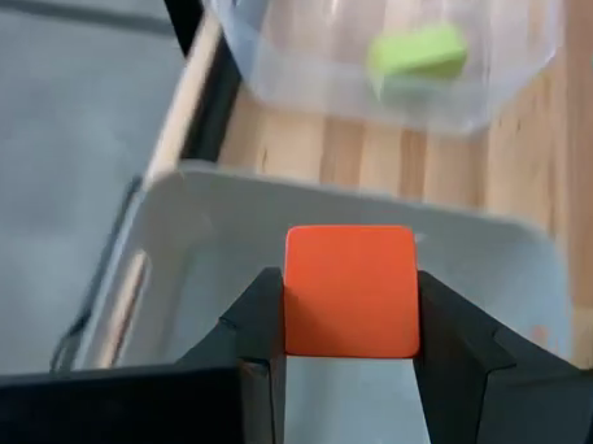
The red-orange block at pixel (349, 261) measures 2.9 centimetres across.
